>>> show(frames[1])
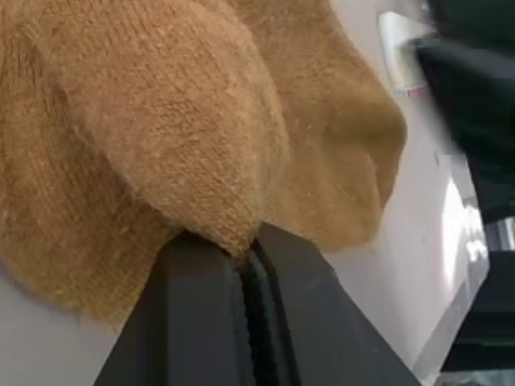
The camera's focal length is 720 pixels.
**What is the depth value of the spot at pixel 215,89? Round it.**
9 centimetres

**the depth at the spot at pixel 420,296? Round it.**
38 centimetres

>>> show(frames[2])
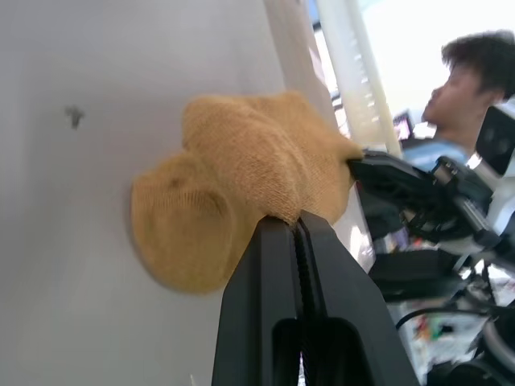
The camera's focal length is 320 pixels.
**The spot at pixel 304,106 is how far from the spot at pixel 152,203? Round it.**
10 centimetres

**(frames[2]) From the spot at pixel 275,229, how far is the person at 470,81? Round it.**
93 centimetres

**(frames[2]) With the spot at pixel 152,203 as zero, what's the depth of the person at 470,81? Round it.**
64 centimetres

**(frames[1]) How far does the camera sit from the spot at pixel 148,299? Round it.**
8 centimetres

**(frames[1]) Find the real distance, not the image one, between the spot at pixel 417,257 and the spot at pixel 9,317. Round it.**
30 centimetres

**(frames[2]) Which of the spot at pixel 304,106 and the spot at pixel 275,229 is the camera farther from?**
the spot at pixel 304,106

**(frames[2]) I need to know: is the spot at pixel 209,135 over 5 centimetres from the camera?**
yes

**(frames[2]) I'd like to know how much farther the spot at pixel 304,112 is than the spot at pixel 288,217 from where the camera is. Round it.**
9 centimetres

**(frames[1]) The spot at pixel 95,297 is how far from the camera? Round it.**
12 centimetres

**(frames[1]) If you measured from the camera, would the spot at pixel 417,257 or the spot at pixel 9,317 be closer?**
the spot at pixel 9,317

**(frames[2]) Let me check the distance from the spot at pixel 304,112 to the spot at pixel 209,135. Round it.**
9 centimetres

